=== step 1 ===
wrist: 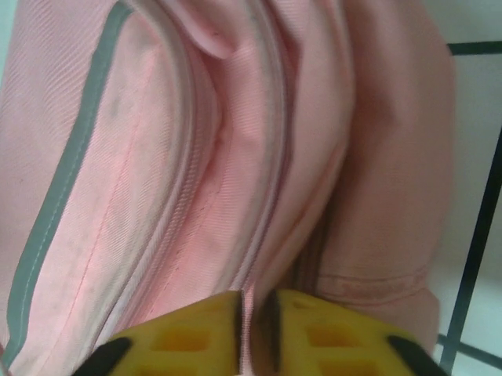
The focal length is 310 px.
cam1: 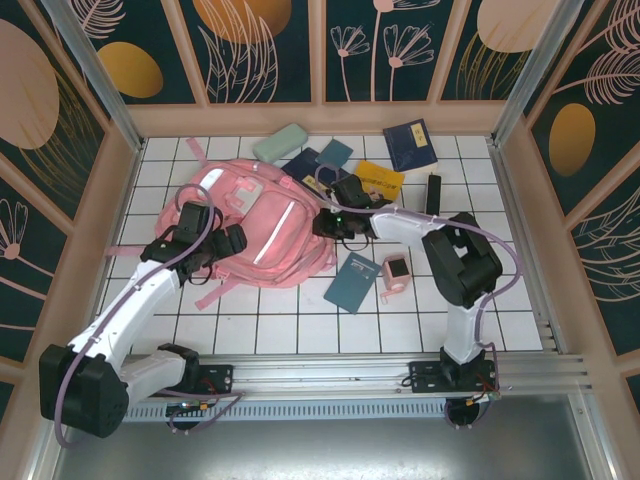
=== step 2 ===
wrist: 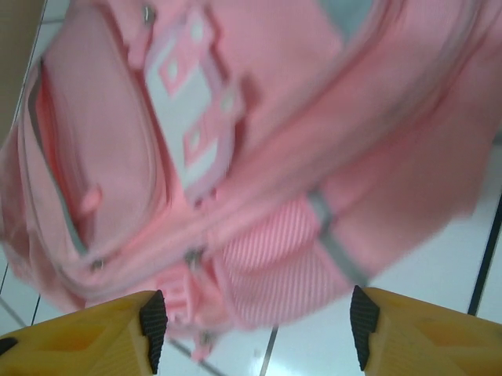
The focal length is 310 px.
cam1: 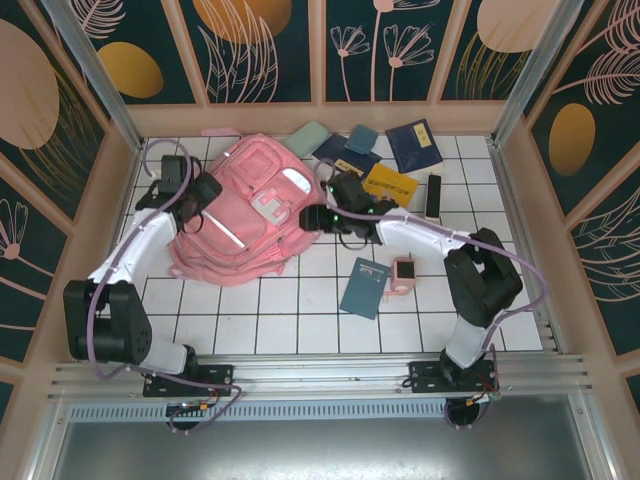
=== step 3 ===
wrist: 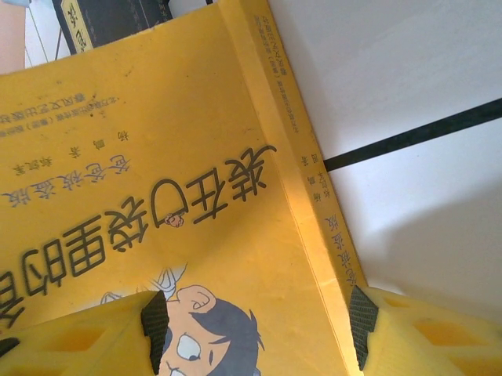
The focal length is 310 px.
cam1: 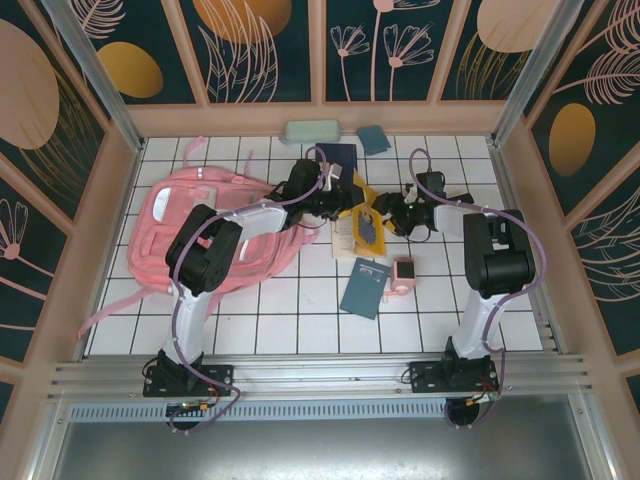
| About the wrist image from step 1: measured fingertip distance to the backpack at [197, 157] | 53 millimetres |
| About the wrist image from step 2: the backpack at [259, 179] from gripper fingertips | 81 millimetres |
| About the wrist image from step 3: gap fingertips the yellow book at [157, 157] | 63 millimetres |
